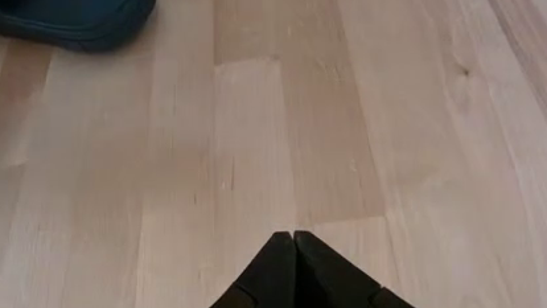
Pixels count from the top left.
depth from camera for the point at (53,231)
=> 26 cm.
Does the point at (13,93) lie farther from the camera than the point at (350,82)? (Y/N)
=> Y.
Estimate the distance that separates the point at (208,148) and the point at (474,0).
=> 20 cm.
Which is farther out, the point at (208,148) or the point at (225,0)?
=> The point at (225,0).
